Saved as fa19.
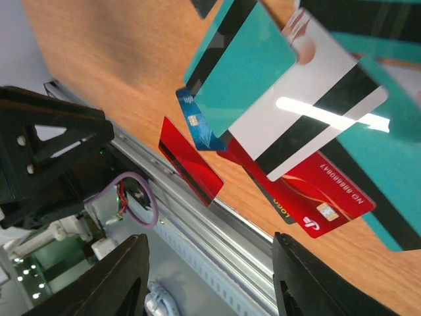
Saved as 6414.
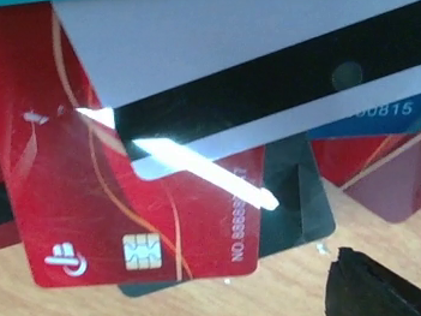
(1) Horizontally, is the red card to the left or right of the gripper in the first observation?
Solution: right
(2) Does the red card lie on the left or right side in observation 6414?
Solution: left
